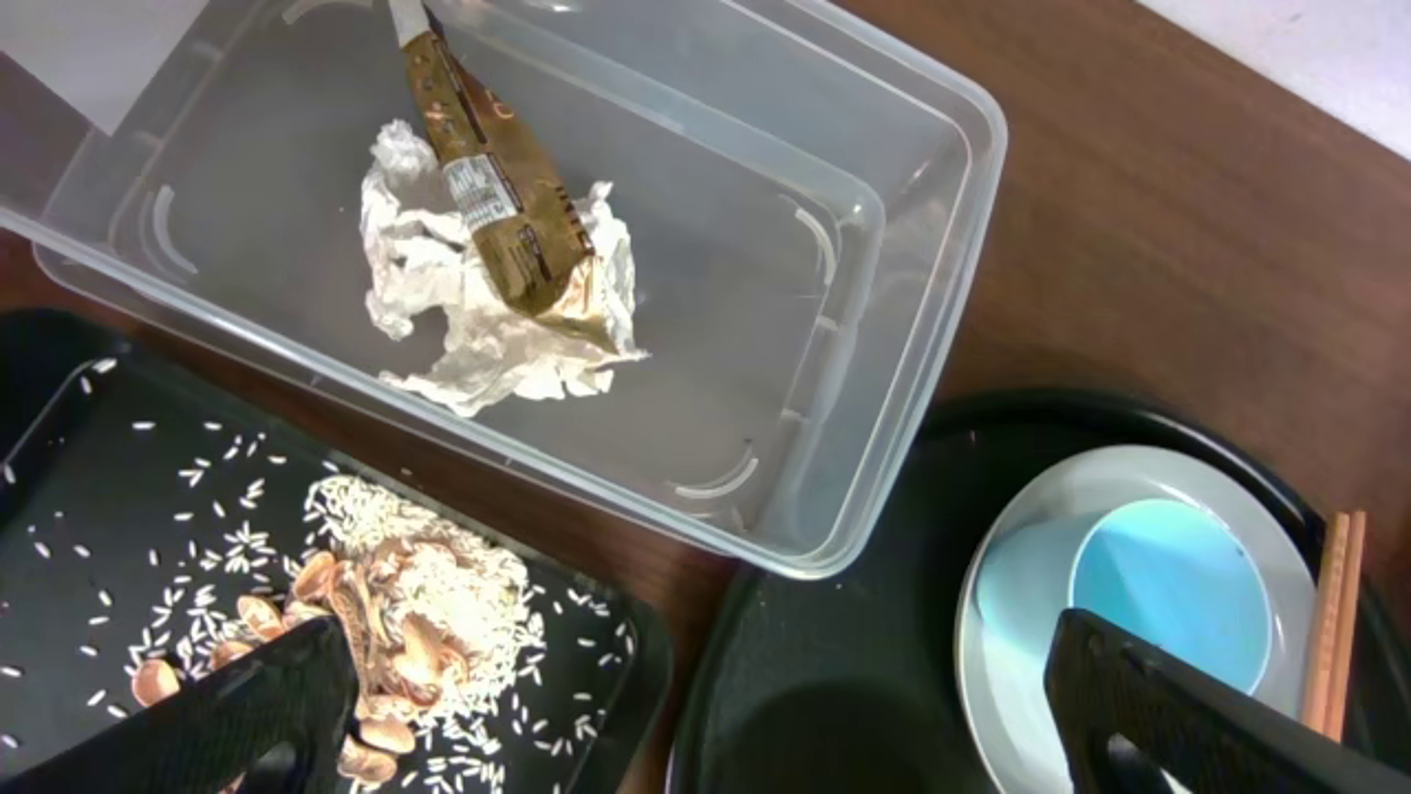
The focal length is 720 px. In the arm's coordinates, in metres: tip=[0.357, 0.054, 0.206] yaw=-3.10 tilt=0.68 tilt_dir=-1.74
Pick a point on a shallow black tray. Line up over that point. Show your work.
Shallow black tray: at (825, 713)
Spot straight below the gripper: (619, 581)
Offset right in the picture: about 0.090 m
Offset up in the picture: about -0.055 m
Picture right, in the arm's axes = (cos(yaw), sin(yaw)) = (cos(-3.10), sin(-3.10)) = (-0.999, -0.042)
Picture up, in the arm's axes = (-sin(yaw), cos(yaw)) = (0.042, -0.999)
Move = offset right * picture right + offset up * picture up = 0.090 * (-0.999, -0.042) + (-0.055) * (0.042, -0.999) = (-0.092, 0.051) m
Target = tip + move = (0.357, 0.054) + (-0.092, 0.051) = (0.265, 0.105) m
Distance to move = sqrt((-0.092)^2 + 0.051^2) = 0.105 m
Lined up to begin with (within 0.02 m)? 0.105 >= 0.02, so no
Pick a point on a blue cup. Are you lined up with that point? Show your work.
Blue cup: at (1143, 563)
Spot straight below the gripper: (619, 581)
Offset right in the picture: about 0.204 m
Offset up in the picture: about 0.009 m
Picture right, in the arm's axes = (cos(yaw), sin(yaw)) = (cos(-3.10), sin(-3.10)) = (-0.999, -0.042)
Picture up, in the arm's axes = (-sin(yaw), cos(yaw)) = (0.042, -0.999)
Move = offset right * picture right + offset up * picture up = 0.204 * (-0.999, -0.042) + 0.009 * (0.042, -0.999) = (-0.203, -0.018) m
Target = tip + move = (0.357, 0.054) + (-0.203, -0.018) = (0.154, 0.036) m
Distance to move = sqrt((-0.203)^2 + (-0.018)^2) = 0.204 m
Lined up (within 0.02 m)? 0.204 >= 0.02, so no
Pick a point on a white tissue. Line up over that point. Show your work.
White tissue: at (512, 356)
Spot straight below the gripper: (619, 581)
Offset right in the picture: about -0.045 m
Offset up in the picture: about 0.083 m
Picture right, in the arm's axes = (cos(yaw), sin(yaw)) = (cos(-3.10), sin(-3.10)) = (-0.999, -0.042)
Picture up, in the arm's axes = (-sin(yaw), cos(yaw)) = (0.042, -0.999)
Move = offset right * picture right + offset up * picture up = -0.045 * (-0.999, -0.042) + 0.083 * (0.042, -0.999) = (0.048, -0.081) m
Target = tip + move = (0.357, 0.054) + (0.048, -0.081) = (0.405, -0.027) m
Distance to move = sqrt(0.048^2 + (-0.081)^2) = 0.094 m
Lined up to begin with (within 0.02 m)? 0.094 >= 0.02, so no
